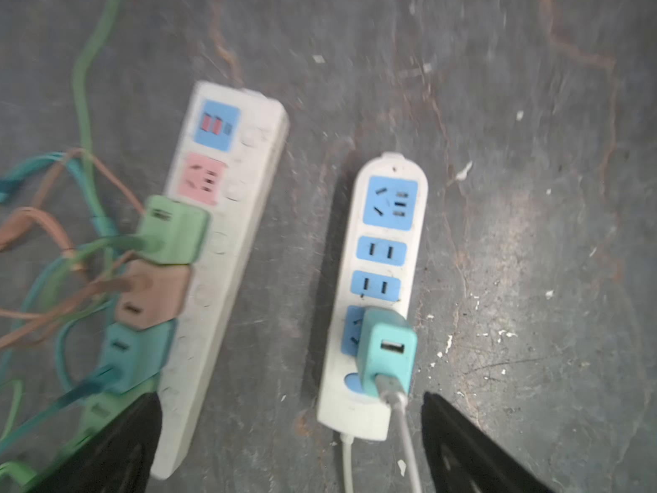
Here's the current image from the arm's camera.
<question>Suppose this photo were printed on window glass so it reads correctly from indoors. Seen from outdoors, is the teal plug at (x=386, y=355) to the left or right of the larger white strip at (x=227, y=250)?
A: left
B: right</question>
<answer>A</answer>
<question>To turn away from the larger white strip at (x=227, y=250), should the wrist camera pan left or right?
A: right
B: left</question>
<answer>A</answer>
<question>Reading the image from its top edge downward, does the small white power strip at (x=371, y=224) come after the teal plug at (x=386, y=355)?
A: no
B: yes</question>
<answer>A</answer>
